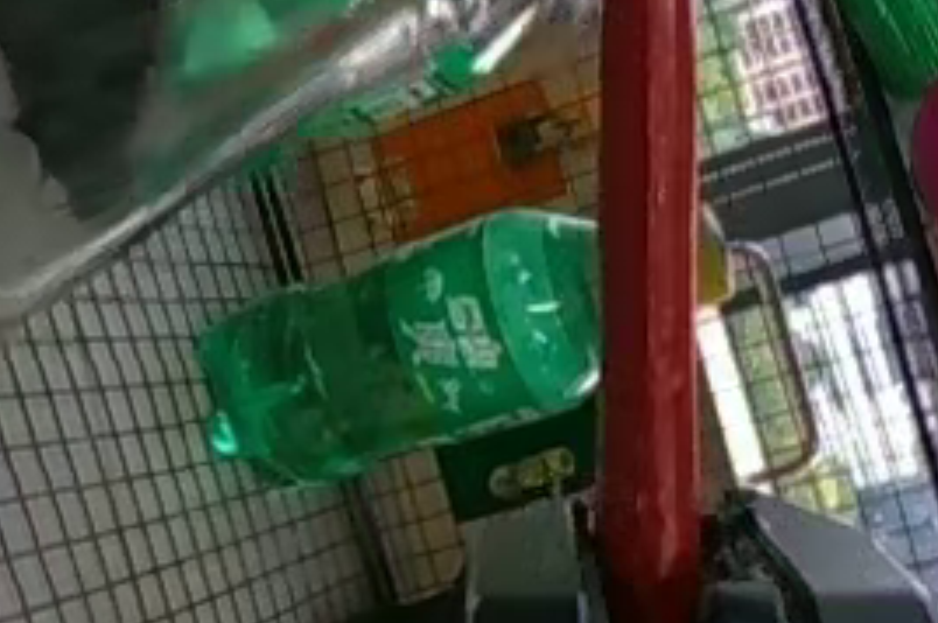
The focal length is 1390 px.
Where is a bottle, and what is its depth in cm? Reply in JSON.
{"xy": [463, 337], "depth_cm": 38.4}
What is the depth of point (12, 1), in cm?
12.4
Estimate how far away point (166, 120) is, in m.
0.131
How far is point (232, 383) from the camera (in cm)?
40.8
